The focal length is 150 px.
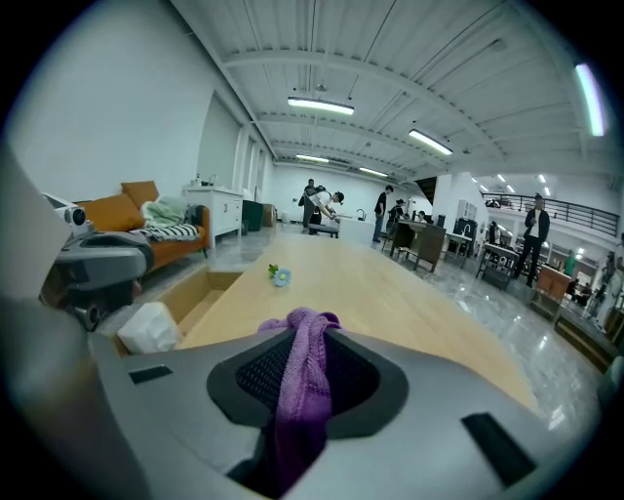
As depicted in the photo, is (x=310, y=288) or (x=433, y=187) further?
(x=433, y=187)

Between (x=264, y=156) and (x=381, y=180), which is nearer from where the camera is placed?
(x=264, y=156)

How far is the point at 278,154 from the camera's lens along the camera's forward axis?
4.67m

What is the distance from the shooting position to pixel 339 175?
15.666 ft

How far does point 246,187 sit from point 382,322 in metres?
4.52

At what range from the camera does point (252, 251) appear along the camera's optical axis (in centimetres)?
189.1

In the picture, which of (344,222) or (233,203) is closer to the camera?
(233,203)

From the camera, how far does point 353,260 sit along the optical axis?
531 millimetres

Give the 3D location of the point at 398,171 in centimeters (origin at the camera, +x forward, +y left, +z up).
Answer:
(453.8, -320.0, 308.0)

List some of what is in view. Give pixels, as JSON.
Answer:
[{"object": "purple knitted cloth", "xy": [298, 376]}]

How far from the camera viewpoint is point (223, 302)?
0.20 meters

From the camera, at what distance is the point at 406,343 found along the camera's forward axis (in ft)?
0.55

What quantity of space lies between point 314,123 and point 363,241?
291.4 cm

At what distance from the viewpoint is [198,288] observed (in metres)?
0.37

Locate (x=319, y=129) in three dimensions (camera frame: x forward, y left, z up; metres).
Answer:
(3.202, -0.211, 3.323)

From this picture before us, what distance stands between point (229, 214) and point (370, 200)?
185.73 inches

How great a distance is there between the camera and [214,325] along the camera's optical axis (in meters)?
0.16

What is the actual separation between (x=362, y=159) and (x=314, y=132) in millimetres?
2008
